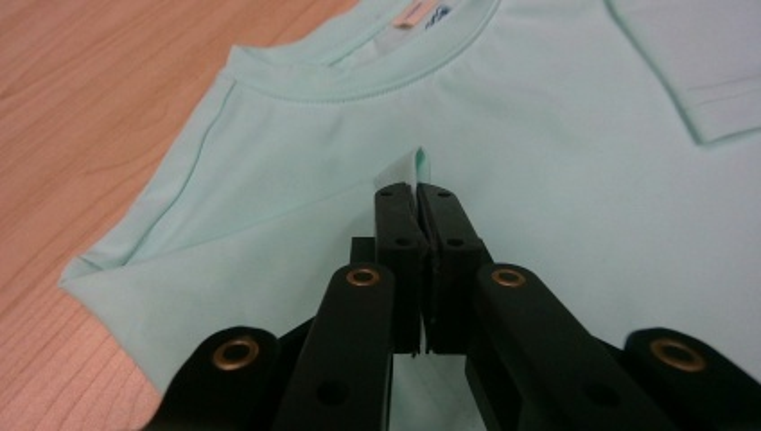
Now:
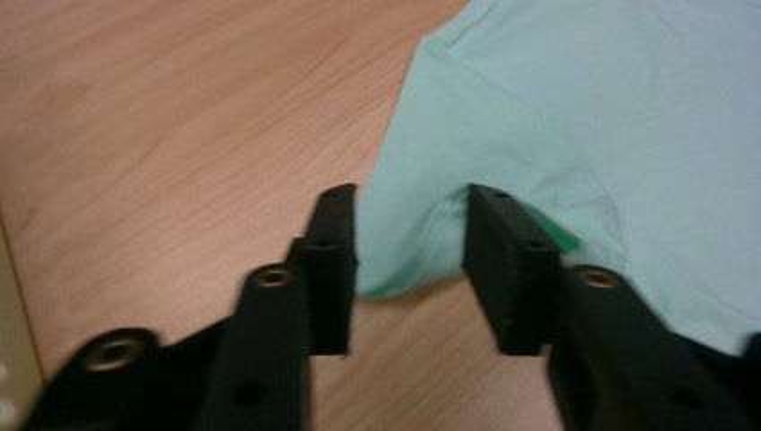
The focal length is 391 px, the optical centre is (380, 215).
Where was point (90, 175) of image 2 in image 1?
out of view
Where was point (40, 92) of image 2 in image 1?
out of view
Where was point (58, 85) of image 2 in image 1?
out of view
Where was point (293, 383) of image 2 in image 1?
on the gripper
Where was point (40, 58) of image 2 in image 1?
out of view
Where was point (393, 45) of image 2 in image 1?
[54, 262]
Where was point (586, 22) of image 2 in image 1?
[331, 166]
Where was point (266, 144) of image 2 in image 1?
out of view
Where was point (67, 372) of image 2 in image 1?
on the gripper
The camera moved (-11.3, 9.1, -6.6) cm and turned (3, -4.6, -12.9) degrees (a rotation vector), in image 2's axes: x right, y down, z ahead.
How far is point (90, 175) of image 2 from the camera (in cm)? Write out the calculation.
Same point in image 1: out of view, so can't triangulate
Estimated depth ≈ 19.0 cm
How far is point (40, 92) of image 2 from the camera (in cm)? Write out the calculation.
Same point in image 1: out of view, so can't triangulate
Estimated depth ≈ 21.6 cm
